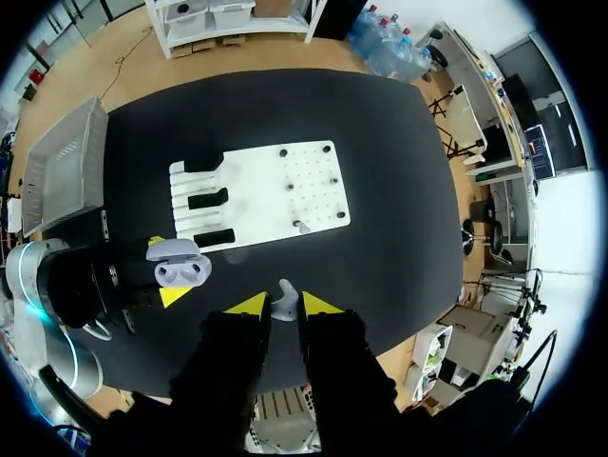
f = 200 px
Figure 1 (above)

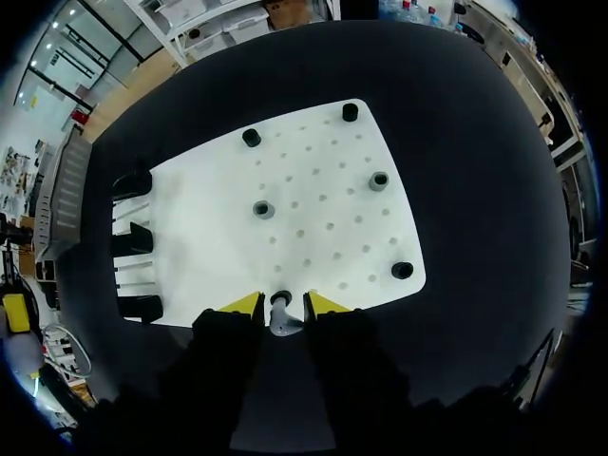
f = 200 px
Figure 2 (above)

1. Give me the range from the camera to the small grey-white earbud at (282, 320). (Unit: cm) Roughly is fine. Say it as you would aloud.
Nine centimetres.
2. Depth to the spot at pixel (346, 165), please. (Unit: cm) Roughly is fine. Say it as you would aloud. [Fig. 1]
Thirty-six centimetres.
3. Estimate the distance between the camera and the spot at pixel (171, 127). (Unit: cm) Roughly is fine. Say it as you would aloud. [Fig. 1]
Twenty-nine centimetres.
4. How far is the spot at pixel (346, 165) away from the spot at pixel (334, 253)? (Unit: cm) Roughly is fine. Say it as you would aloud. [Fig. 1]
Sixteen centimetres.
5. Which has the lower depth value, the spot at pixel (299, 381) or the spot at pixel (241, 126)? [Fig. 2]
The spot at pixel (299, 381).
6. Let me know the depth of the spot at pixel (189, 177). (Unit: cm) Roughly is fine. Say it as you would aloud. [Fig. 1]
Twenty-nine centimetres.
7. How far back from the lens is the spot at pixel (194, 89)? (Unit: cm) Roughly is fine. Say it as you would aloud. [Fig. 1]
Thirty centimetres.
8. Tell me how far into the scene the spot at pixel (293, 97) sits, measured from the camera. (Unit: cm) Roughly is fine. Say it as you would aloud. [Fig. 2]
Sixteen centimetres.
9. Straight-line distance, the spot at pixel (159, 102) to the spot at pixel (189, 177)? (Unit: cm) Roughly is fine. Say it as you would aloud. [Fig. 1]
Twenty centimetres.
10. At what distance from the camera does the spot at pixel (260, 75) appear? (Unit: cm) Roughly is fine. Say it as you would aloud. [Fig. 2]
Seventeen centimetres.
